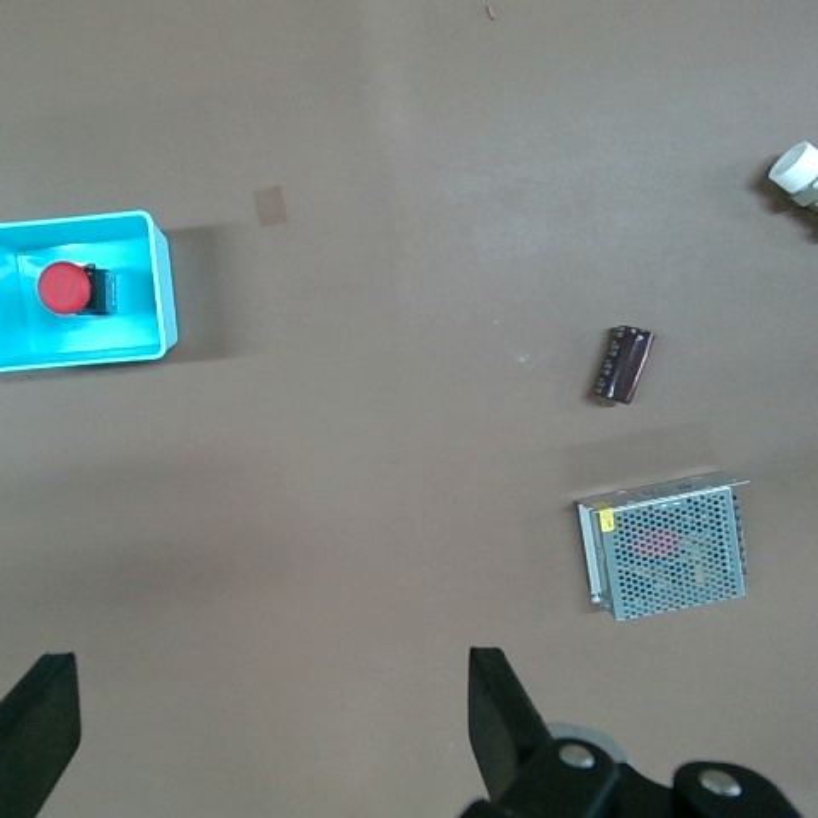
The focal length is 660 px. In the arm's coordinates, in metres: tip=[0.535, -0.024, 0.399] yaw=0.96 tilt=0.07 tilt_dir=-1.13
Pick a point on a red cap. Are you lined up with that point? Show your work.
Red cap: pixel (65, 282)
Spot straight below the gripper: (323, 417)
Error right in the image: about -0.182 m
Error up in the image: about 0.114 m
Image right, in the arm's axes = (cos(yaw), sin(yaw)) = (cos(0.96), sin(0.96)) = (0.574, 0.819)
Image up, in the arm's axes = (-sin(yaw), cos(yaw)) = (-0.819, 0.574)
Move = error right * image right + error up * image up = -0.182 * (0.574, 0.819) + 0.114 * (-0.819, 0.574) = (-0.198, -0.084) m
Target = tip + move = (0.535, -0.024) + (-0.198, -0.084) = (0.337, -0.108) m
Length of the move = sqrt((-0.198)^2 + (-0.084)^2) = 0.215 m
Lined up (within 0.02 m)? 0.215 >= 0.02, so no
